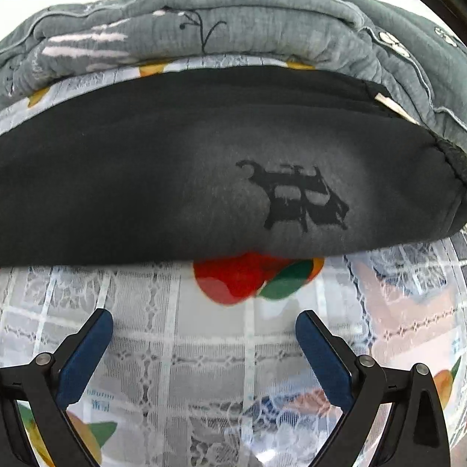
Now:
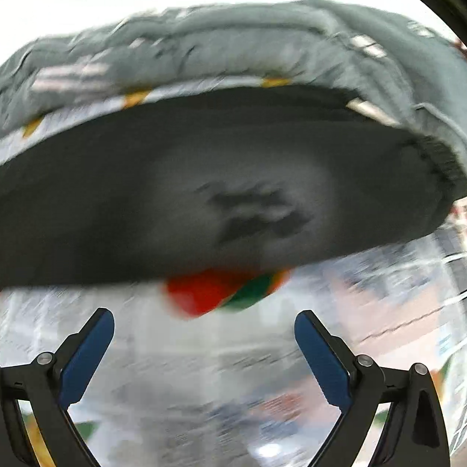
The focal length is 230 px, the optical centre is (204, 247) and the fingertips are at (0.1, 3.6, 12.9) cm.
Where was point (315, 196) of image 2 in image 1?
[350, 185]
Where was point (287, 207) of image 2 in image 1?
[324, 194]
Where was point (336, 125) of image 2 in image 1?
[365, 116]
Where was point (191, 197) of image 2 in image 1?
[224, 175]
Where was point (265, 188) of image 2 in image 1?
[302, 172]
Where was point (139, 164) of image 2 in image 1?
[164, 133]
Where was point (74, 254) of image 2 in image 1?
[88, 230]
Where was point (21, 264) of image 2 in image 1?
[25, 240]
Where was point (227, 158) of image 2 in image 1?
[261, 137]
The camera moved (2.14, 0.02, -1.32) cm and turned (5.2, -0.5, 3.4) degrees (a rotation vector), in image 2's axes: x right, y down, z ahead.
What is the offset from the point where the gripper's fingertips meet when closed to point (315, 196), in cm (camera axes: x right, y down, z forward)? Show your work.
Same point in image 1: (350, 185)
Lens distortion: too large to triangulate
Depth by eye ≈ 15.2 cm
Right of the camera ≈ 8.2 cm
Down from the camera ≈ -3.8 cm
Offset = (right, down, depth) − fingertips = (8.2, -3.8, 15.2) − (0.1, 3.6, 12.9) = (8.1, -7.4, 2.3) cm
Between the fingers? no
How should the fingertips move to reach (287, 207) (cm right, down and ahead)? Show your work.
Same point in image 1: (324, 194)
Lens distortion: too large to triangulate
Depth by eye ≈ 14.8 cm
Right of the camera ≈ 5.7 cm
Down from the camera ≈ -2.8 cm
Offset = (right, down, depth) − fingertips = (5.7, -2.8, 14.8) − (0.1, 3.6, 12.9) = (5.6, -6.4, 1.9) cm
Between the fingers? no
